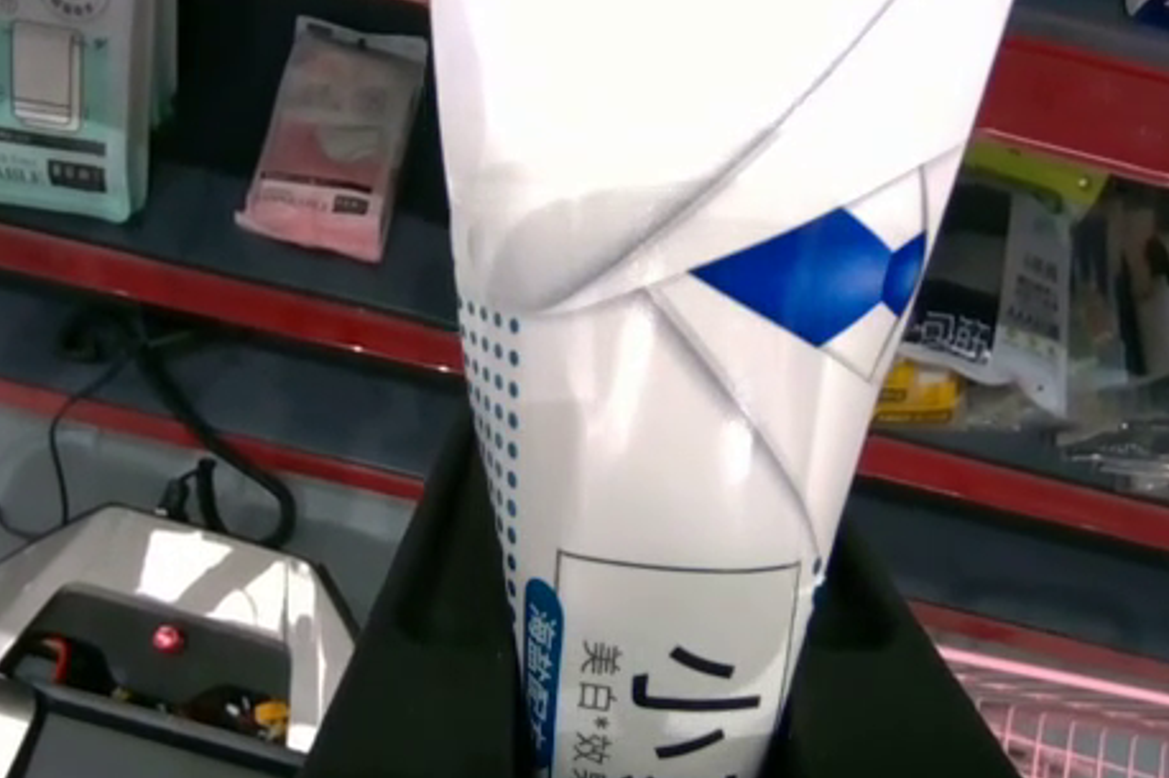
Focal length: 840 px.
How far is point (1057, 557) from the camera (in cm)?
113.7
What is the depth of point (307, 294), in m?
0.71
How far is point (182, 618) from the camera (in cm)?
89.2
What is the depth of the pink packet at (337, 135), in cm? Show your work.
Physical size ≈ 11.7 cm
Endpoints: (270, 119), (401, 152)
Apparent size = sqrt((401 - 270)^2 + (152 - 119)^2) = 135 px
Depth = focal length * physical size / apparent size = 840 * 11.7 / 135 = 72.8 cm
